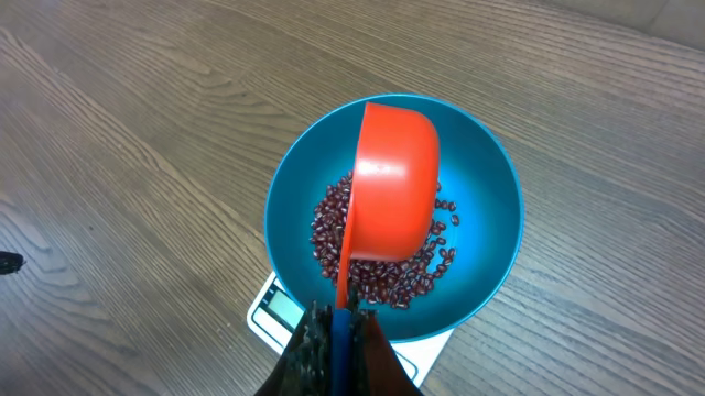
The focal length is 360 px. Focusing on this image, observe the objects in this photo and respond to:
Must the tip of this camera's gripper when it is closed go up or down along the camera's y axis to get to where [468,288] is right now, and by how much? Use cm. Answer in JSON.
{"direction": "down", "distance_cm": 2.7}

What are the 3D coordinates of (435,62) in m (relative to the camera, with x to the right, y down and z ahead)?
(0.092, -0.143, 0.380)

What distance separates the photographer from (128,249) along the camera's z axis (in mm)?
389

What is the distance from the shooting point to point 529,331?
0.914ft

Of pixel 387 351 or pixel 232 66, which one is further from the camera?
pixel 232 66

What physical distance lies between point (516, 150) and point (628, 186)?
9.3cm

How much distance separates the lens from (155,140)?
1.417ft

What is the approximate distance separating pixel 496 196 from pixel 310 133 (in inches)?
5.46

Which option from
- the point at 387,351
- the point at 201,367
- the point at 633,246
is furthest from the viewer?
the point at 201,367

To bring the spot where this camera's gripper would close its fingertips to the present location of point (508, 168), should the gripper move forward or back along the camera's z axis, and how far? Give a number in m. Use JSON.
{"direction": "forward", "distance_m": 0.126}

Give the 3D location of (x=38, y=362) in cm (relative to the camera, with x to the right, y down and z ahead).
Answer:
(-32.3, 17.3, 36.8)

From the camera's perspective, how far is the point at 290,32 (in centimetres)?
44.1

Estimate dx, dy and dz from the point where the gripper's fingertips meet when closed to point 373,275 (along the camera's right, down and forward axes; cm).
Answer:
(1.9, 2.5, 17.7)

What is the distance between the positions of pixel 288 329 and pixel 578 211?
26.6 centimetres

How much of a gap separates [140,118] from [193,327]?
275 millimetres

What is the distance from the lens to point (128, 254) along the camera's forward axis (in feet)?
1.268

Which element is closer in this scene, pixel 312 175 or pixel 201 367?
pixel 312 175

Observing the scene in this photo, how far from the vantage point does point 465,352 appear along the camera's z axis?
0.284 m

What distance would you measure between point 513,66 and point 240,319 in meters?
0.365

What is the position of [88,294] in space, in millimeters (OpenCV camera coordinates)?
(-281, 106, 381)

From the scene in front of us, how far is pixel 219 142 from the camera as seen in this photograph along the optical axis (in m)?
0.409

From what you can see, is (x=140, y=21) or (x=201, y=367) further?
(x=140, y=21)

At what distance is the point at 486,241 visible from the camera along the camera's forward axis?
0.253 meters

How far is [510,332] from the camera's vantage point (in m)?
0.281

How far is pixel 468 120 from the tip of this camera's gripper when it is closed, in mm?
184

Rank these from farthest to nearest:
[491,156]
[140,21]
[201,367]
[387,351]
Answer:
[140,21] → [201,367] → [491,156] → [387,351]
